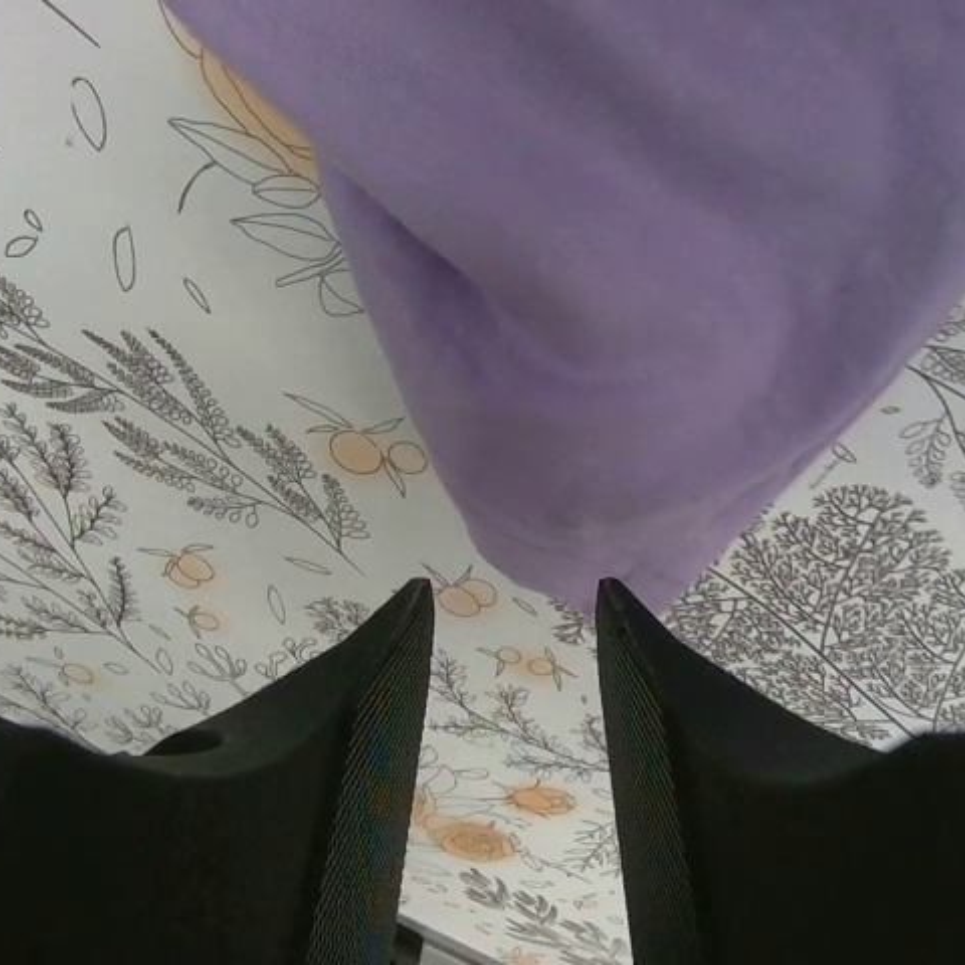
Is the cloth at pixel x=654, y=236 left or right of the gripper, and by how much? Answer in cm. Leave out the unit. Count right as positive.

2.2

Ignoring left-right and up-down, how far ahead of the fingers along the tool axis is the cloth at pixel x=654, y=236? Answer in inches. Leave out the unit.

1.1

